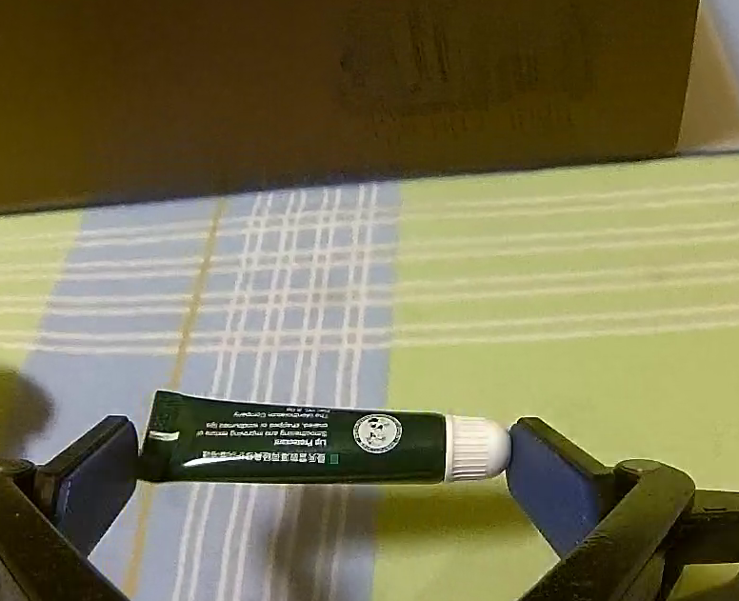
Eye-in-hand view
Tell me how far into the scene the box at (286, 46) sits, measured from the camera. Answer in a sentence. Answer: Looking through the camera, the box at (286, 46) is about 22.1 centimetres away.
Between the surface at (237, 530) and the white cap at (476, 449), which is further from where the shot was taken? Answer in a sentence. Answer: Comparing the white cap at (476, 449) with the surface at (237, 530), the object at greater depth is the surface at (237, 530).
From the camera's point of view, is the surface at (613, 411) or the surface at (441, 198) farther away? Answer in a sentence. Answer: Comparing the surface at (441, 198) with the surface at (613, 411), the object at greater depth is the surface at (441, 198).
